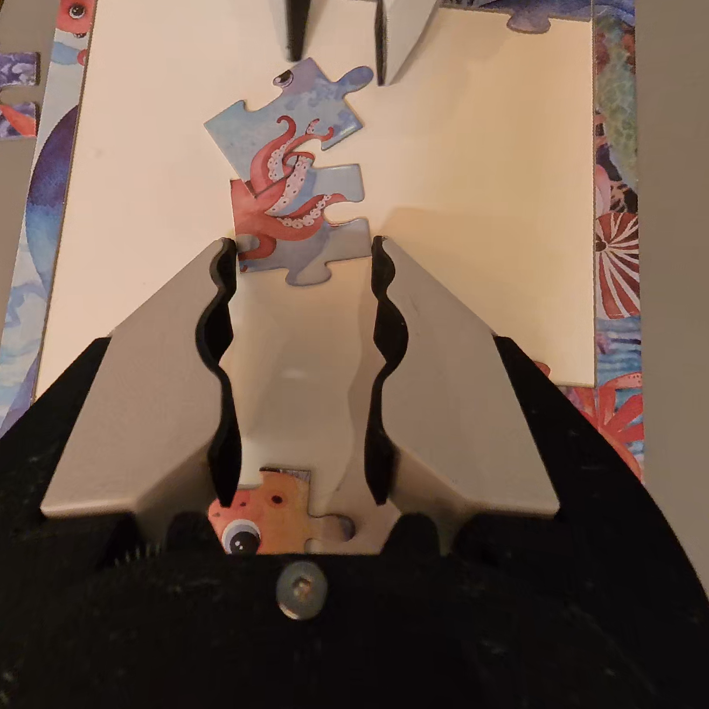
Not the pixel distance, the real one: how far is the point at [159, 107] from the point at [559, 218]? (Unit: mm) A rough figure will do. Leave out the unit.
149
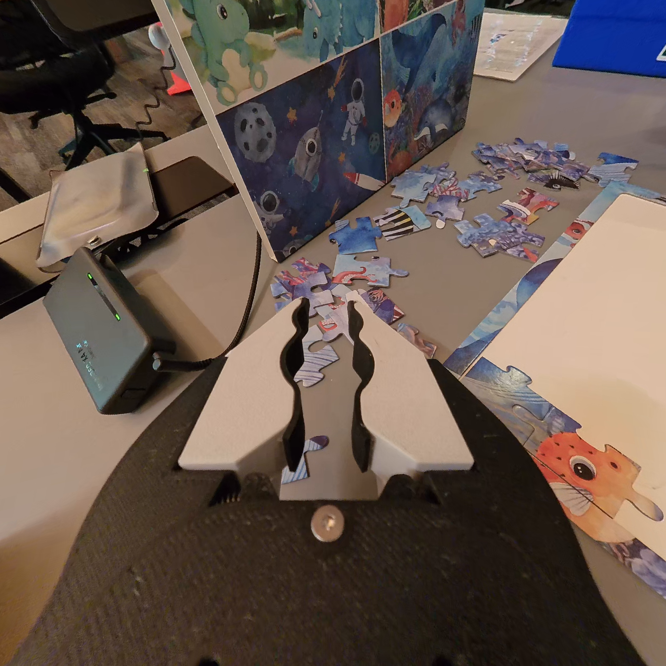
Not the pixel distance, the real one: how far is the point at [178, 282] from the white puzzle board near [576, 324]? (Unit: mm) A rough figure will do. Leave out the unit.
314
